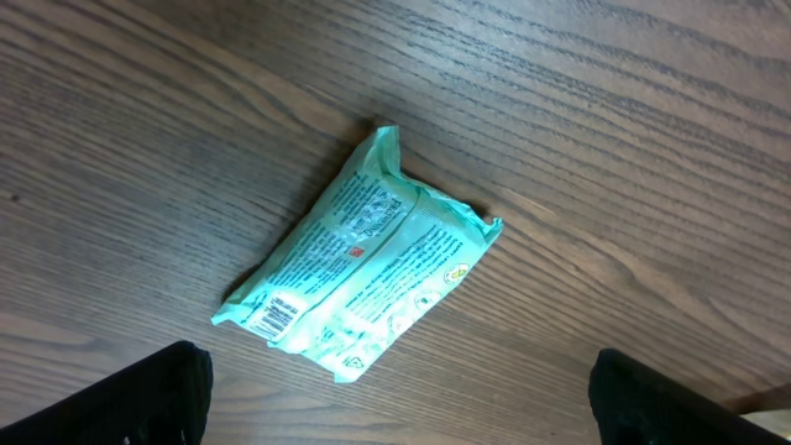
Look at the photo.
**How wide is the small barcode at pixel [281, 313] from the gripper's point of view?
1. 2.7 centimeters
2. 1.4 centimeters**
2. 1.4 centimeters

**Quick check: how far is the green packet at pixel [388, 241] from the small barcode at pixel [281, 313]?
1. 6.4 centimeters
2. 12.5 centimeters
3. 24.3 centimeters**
1. 6.4 centimeters

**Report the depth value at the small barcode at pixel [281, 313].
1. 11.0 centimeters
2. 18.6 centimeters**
2. 18.6 centimeters

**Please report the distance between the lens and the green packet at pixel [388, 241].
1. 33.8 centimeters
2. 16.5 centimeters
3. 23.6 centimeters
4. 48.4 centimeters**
2. 16.5 centimeters

